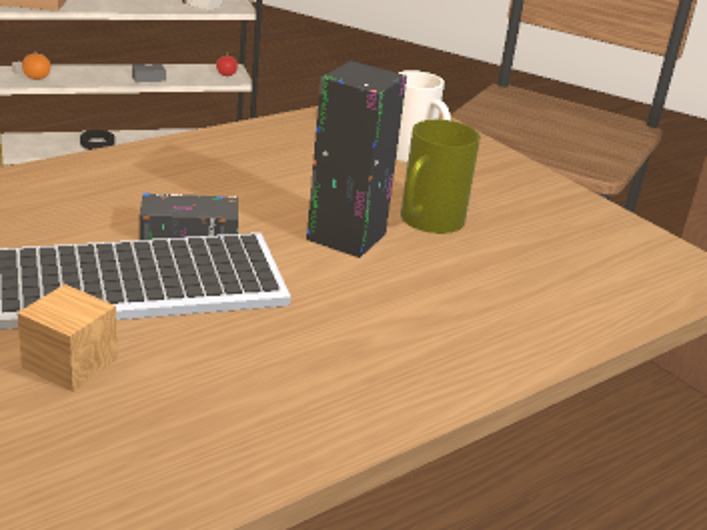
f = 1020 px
- the mug near 439,175 to the cube near 67,337 depth separation: 30.4 centimeters
- the box near 355,157 to pixel 105,363 depth separation: 16.4 centimeters
- pixel 671,477 to pixel 253,259 depth separation: 98.6 centimeters
- the keyboard near 31,273 camera range: 98.8 centimeters
- pixel 197,295 camera depth: 98.4 centimeters
- measured depth of pixel 353,115: 103.8 centimeters
